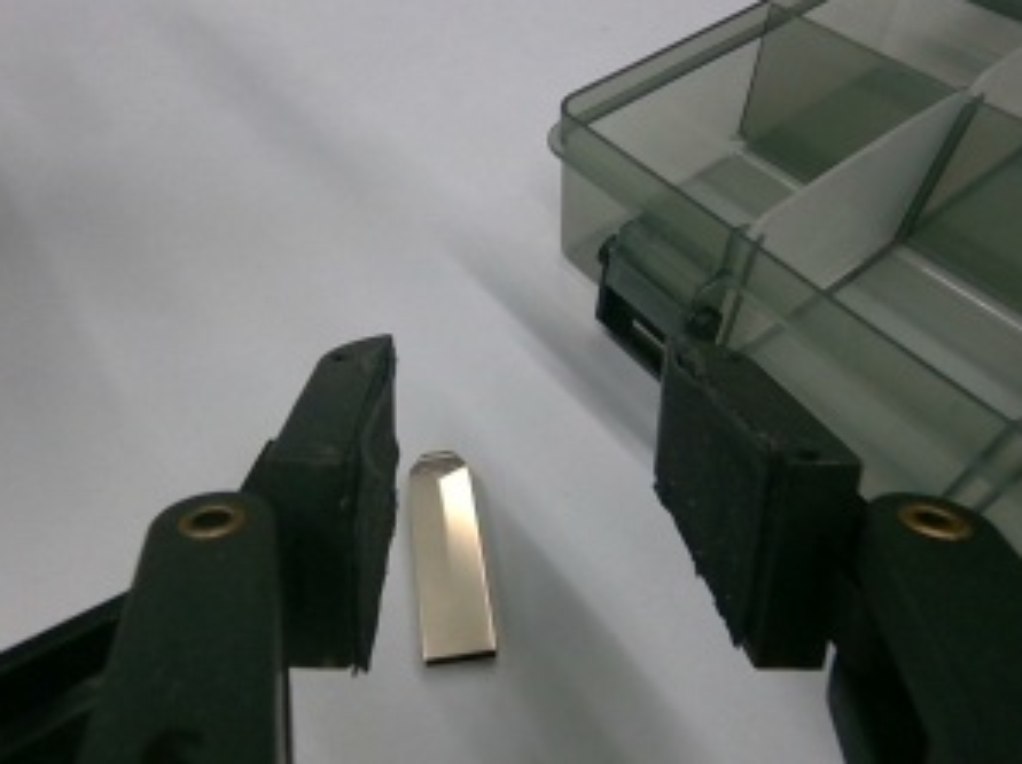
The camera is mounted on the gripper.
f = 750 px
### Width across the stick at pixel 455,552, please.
Approximately 1.2 cm

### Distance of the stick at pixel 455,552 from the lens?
Approximately 13.2 cm

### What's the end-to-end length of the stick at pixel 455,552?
Approximately 3.7 cm

